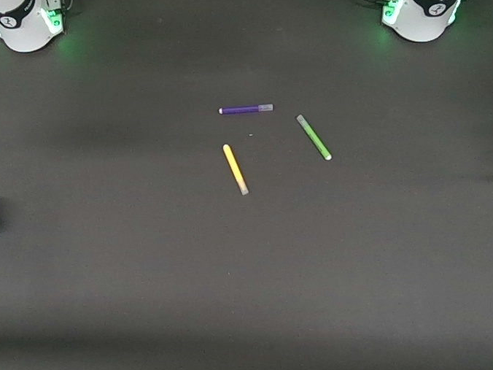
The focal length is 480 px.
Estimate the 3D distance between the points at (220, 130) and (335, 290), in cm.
45.8
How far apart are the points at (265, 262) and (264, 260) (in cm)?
0.4
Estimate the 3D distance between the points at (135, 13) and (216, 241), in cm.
66.9
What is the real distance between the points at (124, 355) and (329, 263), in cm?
47.8
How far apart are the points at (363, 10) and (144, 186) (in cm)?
74.6
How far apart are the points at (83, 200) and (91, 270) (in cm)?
16.8
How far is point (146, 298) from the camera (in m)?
1.031
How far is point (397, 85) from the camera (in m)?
1.181
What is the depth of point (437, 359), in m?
0.959
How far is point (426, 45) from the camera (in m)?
1.218
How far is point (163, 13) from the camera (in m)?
1.276
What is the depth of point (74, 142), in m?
1.168
